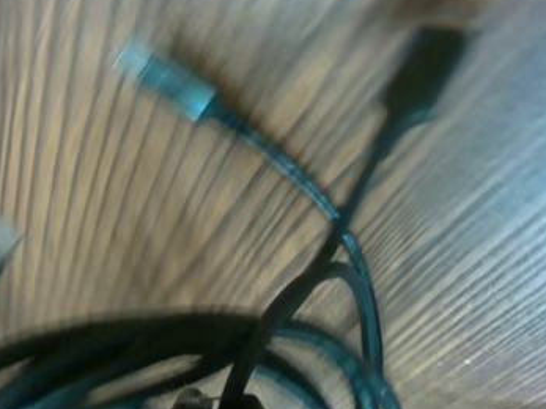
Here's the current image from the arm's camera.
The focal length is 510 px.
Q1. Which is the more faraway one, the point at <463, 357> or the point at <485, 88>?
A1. My answer is the point at <463, 357>.

